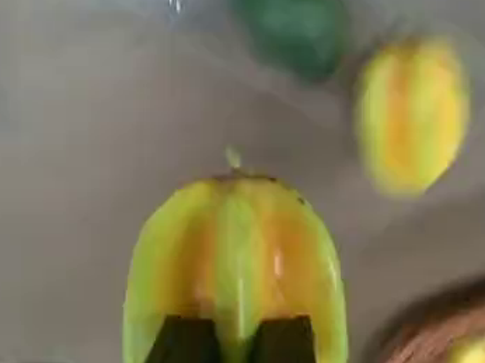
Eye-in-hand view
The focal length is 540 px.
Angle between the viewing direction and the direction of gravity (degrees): 25 degrees
